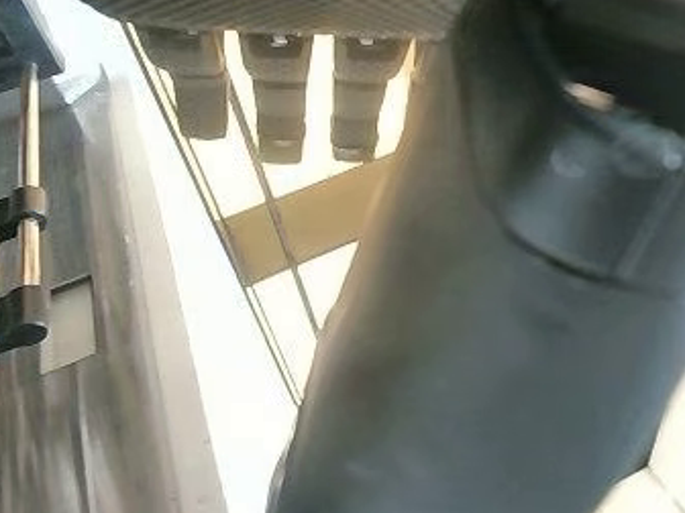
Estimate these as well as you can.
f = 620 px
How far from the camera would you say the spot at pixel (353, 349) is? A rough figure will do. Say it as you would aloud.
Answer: Seven centimetres
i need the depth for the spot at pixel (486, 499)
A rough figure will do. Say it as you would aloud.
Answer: Seven centimetres
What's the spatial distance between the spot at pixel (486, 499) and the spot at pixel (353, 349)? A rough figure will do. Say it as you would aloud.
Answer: Two centimetres
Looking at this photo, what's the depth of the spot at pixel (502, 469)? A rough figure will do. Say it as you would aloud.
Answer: Seven centimetres
